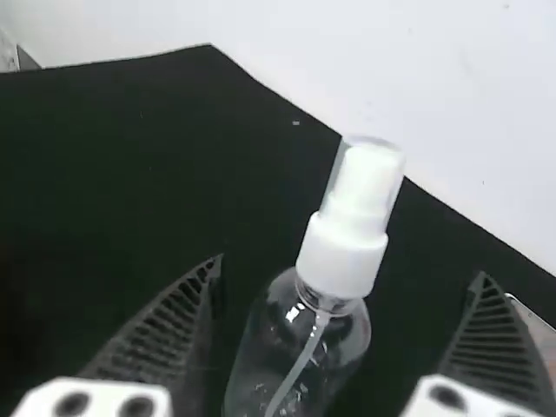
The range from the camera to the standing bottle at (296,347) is 11.7 centimeters.
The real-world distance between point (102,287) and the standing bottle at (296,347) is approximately 14.4 centimeters.
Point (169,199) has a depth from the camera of 28.2 centimeters.
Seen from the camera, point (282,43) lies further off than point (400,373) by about 22.3 centimeters.
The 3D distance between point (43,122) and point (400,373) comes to 31.9 centimeters.
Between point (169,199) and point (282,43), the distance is 25.1 centimeters.
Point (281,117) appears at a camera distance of 39.2 centimeters.
